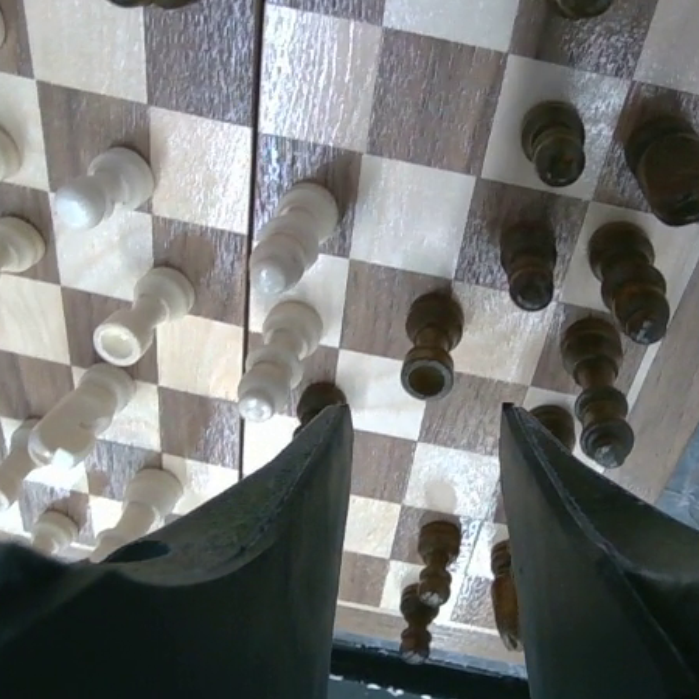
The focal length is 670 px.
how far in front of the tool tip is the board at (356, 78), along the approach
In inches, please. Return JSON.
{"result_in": 2.8}
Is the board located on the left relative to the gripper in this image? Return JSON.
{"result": true}
